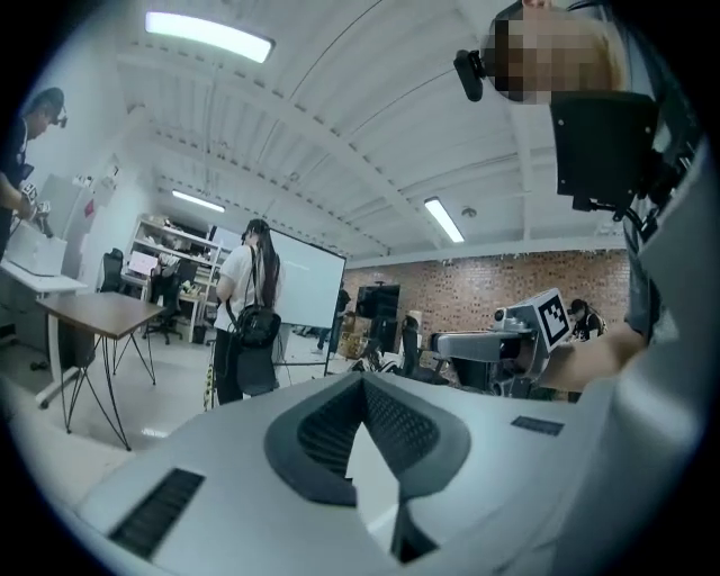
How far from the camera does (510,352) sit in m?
0.17

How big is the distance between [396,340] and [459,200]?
358.9 centimetres

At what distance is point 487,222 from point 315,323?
410.3 centimetres

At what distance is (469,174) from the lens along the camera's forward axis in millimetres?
2205

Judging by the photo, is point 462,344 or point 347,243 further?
point 347,243

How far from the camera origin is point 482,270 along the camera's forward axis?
11.750ft

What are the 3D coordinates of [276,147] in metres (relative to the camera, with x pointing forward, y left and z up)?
(2.238, 1.463, 2.272)

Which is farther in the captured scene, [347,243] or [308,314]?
[347,243]

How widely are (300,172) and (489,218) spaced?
4.04m

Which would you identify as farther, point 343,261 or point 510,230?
point 510,230

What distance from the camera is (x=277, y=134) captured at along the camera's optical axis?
196.9 centimetres

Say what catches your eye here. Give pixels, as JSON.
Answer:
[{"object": "ceiling strip light", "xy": [208, 37]}]

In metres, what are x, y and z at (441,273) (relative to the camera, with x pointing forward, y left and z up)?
(4.289, -2.079, 0.234)

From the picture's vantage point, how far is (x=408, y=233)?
181.29 inches

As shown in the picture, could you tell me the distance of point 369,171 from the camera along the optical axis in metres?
2.48

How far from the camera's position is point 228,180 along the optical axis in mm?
3065

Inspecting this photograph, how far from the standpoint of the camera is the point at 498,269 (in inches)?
130.36

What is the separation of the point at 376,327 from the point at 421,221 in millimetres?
2933
